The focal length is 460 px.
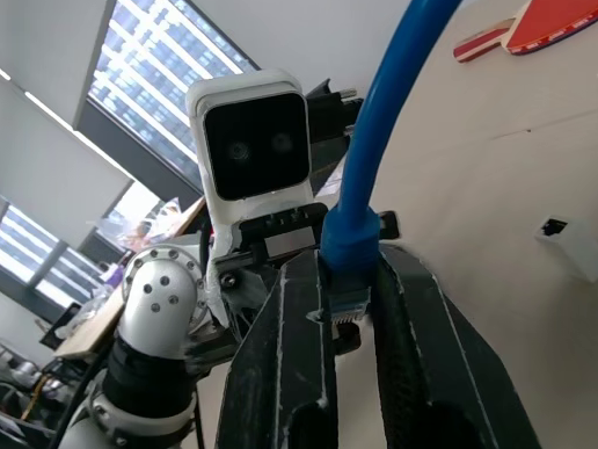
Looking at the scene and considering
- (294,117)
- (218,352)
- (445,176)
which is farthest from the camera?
(445,176)

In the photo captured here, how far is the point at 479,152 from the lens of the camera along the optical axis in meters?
0.397

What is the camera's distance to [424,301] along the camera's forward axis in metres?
0.073

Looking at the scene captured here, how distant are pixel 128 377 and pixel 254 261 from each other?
5.86 inches

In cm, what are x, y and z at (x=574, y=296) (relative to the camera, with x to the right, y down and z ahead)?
(13.9, 3.6, 23.0)

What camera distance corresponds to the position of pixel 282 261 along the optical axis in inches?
7.37

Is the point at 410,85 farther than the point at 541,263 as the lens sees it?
No

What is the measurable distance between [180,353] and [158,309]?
0.107 ft

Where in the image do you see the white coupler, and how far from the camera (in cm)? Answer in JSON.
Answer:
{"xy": [575, 250], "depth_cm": 22.5}

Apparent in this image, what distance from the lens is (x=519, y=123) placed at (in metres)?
0.375

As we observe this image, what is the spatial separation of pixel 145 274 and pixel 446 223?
0.228m

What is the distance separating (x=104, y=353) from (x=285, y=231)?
196 mm

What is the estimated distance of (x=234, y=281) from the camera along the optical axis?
0.622 ft

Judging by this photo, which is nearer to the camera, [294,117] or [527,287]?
[294,117]

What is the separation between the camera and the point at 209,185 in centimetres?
19.5

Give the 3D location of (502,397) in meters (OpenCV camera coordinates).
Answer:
(0.026, 0.022, 0.060)

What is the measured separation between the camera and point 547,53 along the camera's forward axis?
16.58 inches

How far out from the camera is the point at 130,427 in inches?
11.12
